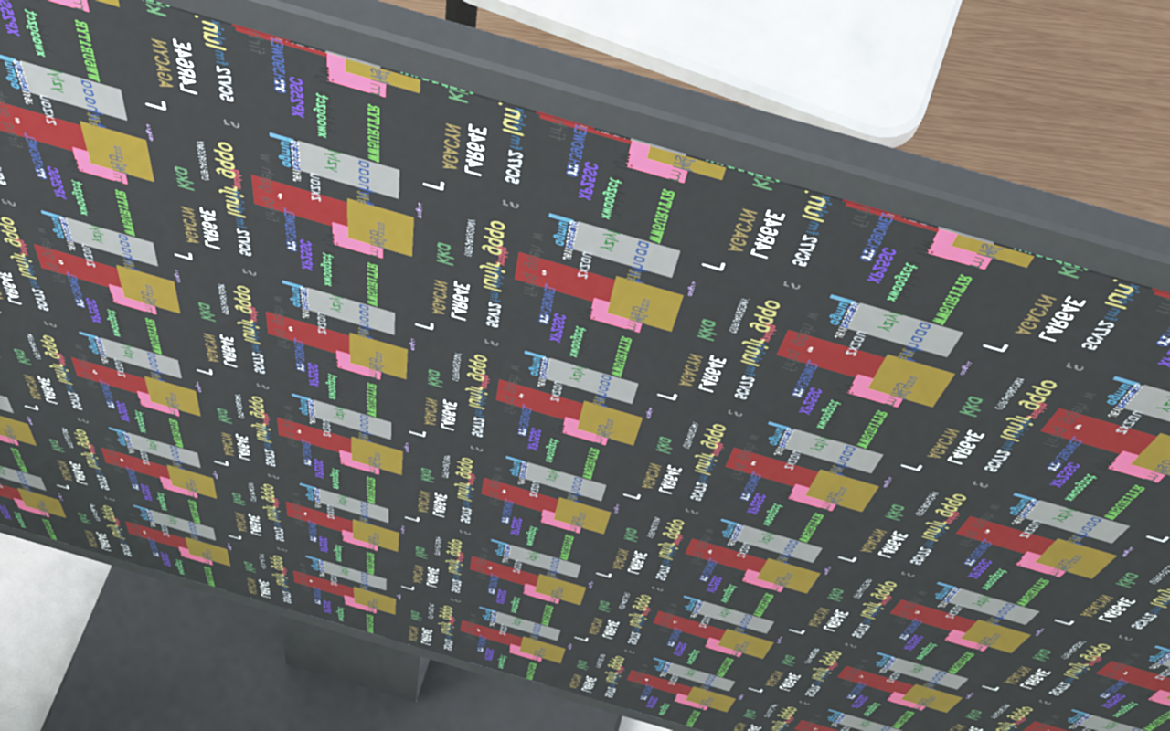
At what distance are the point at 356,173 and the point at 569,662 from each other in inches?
10.41

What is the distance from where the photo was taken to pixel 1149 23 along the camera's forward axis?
6.909 feet

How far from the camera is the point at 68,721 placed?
66.1cm

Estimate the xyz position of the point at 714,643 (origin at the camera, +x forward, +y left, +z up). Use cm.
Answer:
(51.0, -3.9, -8.5)

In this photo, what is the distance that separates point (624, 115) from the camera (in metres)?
0.300

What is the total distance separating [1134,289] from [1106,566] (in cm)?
11.6

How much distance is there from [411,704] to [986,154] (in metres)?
1.461

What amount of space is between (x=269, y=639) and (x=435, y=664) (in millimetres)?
69

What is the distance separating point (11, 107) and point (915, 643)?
277 millimetres

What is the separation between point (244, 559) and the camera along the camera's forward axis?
21.86 inches

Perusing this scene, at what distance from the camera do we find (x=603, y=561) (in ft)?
1.565

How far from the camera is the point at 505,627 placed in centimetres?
54.6

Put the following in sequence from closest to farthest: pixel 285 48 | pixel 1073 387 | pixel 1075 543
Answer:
1. pixel 285 48
2. pixel 1073 387
3. pixel 1075 543

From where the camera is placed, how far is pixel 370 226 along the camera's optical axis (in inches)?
13.92

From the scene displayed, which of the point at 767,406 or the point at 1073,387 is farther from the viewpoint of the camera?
the point at 767,406

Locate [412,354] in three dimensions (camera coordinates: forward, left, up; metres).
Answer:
(0.399, 0.041, 0.003)

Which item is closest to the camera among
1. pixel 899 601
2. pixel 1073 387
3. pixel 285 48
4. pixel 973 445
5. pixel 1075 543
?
pixel 285 48

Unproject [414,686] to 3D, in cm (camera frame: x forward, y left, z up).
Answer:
(66.3, 6.7, -12.7)

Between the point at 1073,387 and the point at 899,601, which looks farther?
the point at 899,601

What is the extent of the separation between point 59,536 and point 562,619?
0.612ft

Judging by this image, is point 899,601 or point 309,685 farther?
point 309,685

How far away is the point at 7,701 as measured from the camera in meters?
0.672

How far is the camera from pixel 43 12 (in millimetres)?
318
